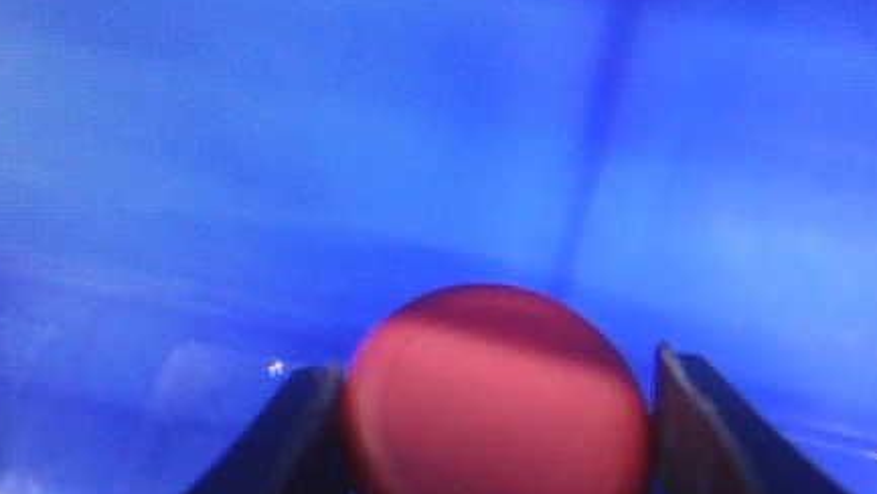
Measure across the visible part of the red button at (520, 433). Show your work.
Actual size ≈ 3.4 cm
Endpoints: (350, 464), (647, 411)
Apparent size = √((647 − 350)² + (464 − 411)²) = 302 px
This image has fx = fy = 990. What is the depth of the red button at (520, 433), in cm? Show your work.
Depth = focal length × actual size / apparent size = 990 × 3.4 / 302 = 11.1 cm
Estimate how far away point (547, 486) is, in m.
0.107
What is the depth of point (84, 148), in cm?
14.1
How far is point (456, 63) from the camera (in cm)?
10.2
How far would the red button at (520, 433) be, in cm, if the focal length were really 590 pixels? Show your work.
Depth = focal length × actual size / apparent size = 590 × 3.4 / 302 = 6.6 cm
